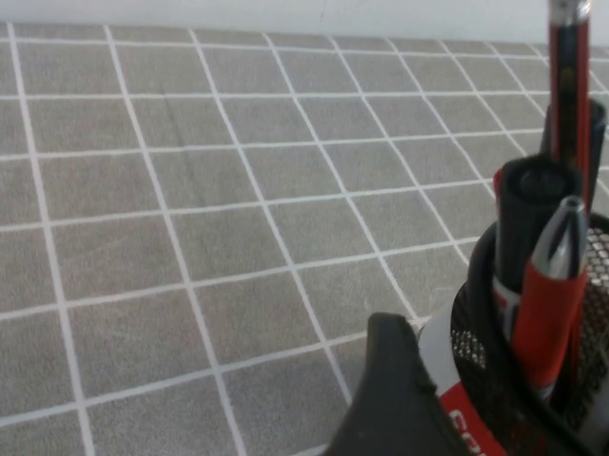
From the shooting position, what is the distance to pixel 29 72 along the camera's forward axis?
0.31 meters

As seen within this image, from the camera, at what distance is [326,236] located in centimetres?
29.6

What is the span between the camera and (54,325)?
0.22 m

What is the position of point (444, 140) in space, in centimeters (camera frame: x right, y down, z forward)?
(9.7, -6.4, 38.3)

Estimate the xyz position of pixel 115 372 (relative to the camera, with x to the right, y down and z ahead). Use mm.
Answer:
(-69, 52, 219)

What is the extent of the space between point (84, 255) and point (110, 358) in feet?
0.17

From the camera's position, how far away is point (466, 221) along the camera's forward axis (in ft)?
1.10

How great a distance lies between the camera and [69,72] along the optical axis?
0.32 m

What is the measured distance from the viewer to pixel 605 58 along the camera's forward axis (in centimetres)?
54.3

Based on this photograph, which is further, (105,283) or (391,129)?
(391,129)

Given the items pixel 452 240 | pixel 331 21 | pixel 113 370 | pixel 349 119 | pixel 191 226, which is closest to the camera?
pixel 113 370

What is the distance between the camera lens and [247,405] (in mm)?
226

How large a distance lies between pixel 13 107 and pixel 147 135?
65mm

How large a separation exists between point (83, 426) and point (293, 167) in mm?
174

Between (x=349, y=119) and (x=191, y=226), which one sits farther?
(x=349, y=119)

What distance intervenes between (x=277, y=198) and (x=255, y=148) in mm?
37

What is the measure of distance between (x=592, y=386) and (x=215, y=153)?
21.6 centimetres

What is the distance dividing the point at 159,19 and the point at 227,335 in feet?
0.72

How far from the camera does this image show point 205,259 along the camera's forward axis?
0.866ft

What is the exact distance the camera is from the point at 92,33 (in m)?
0.34

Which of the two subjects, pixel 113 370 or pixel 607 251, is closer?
pixel 607 251

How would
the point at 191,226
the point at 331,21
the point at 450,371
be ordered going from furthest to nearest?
the point at 331,21 > the point at 191,226 > the point at 450,371

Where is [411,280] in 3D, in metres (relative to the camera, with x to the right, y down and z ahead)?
(0.058, 0.023, 0.293)
